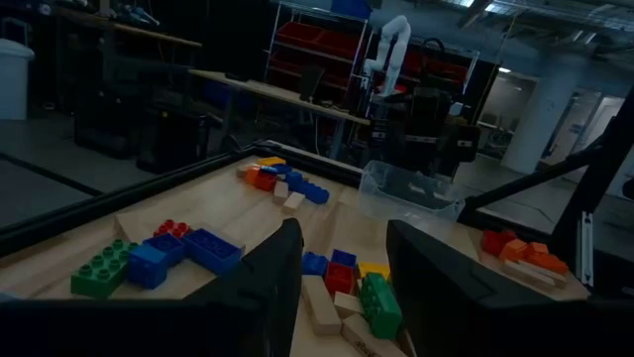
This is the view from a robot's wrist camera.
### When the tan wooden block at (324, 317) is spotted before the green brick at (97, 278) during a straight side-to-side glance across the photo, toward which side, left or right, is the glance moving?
left

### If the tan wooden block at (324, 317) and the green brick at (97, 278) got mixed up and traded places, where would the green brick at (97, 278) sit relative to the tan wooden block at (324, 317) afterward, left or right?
right

